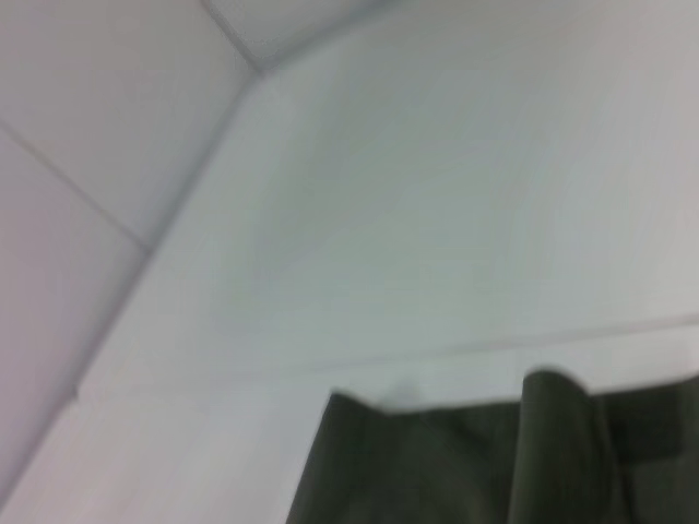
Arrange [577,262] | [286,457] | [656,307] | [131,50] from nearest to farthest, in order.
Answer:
1. [656,307]
2. [577,262]
3. [286,457]
4. [131,50]

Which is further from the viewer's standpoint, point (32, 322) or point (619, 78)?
point (32, 322)

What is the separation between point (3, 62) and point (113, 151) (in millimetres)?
161

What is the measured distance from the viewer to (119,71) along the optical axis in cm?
91.3

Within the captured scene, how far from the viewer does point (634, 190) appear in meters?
0.430

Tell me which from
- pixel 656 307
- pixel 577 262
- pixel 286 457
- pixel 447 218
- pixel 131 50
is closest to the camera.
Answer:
pixel 656 307

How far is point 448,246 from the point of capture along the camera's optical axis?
51.2 centimetres

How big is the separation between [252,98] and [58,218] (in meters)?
0.367

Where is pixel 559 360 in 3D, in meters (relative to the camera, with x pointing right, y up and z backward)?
(0.117, -0.055, -0.383)

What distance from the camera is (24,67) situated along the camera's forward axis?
32.19 inches

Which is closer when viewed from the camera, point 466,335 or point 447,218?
point 466,335

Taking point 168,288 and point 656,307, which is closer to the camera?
point 656,307

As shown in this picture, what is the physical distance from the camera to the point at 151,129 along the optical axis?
938mm

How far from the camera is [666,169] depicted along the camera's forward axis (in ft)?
1.392

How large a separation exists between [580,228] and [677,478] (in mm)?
181

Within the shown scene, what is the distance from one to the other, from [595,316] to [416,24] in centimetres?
55.2

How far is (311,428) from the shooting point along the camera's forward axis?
47.9 centimetres

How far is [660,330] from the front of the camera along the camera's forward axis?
356mm

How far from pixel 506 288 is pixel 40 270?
1.955 ft

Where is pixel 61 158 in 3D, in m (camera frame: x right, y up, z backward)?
(-0.369, 0.133, -0.838)

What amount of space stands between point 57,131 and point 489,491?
71.8 cm

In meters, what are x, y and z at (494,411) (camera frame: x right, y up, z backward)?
(0.081, -0.086, -0.388)

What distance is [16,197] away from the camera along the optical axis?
0.793 meters
